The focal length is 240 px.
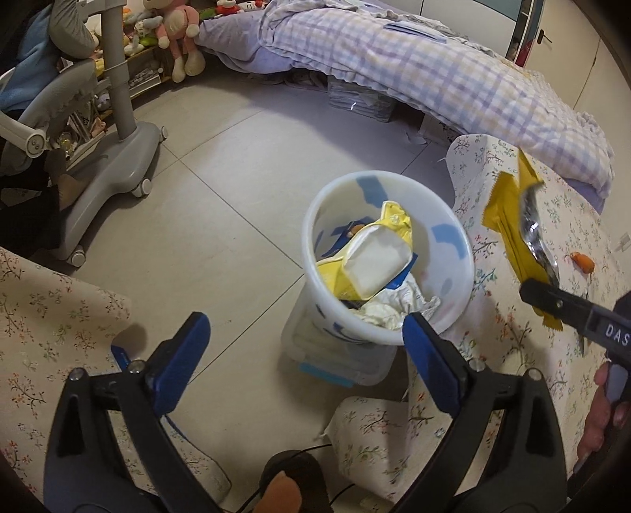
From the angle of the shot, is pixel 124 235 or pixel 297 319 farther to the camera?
pixel 124 235

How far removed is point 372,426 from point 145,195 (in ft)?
2.64

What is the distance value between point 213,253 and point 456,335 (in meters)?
0.51

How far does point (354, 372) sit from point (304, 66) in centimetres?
88.2

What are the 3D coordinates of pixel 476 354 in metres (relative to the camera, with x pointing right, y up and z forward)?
(0.150, -0.094, 0.160)

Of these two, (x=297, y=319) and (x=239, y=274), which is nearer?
(x=297, y=319)

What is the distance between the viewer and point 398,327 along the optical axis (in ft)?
0.66

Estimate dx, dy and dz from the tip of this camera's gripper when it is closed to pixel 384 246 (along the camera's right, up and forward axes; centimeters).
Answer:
(7.9, 3.7, 10.5)

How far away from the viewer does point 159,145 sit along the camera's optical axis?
758 millimetres

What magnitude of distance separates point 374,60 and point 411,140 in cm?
39.3

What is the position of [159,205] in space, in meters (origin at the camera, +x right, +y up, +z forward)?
(-0.429, 0.125, 0.612)

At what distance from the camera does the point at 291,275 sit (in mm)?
529

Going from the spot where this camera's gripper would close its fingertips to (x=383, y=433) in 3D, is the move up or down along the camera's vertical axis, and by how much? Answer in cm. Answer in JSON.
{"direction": "down", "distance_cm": 17.5}

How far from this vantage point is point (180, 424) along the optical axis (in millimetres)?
356

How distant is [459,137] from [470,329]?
17.81 inches

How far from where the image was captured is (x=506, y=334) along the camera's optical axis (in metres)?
0.16

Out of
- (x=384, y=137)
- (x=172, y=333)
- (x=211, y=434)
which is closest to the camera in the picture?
(x=211, y=434)

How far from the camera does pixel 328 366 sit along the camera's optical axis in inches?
12.94

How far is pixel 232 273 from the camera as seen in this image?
52.5 cm

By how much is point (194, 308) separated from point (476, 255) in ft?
1.72

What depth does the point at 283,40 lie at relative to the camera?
59.4cm

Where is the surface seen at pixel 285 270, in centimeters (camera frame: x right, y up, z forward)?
(-4.6, -4.9, 53.4)

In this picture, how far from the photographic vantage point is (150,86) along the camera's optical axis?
900 mm

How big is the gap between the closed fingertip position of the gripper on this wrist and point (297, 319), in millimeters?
241

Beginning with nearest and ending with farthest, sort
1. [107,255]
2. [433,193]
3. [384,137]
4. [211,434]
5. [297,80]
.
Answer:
1. [433,193]
2. [211,434]
3. [107,255]
4. [384,137]
5. [297,80]

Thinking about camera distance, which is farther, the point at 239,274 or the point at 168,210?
the point at 168,210

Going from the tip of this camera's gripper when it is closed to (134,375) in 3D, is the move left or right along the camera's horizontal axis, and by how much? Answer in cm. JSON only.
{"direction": "left", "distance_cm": 5.6}
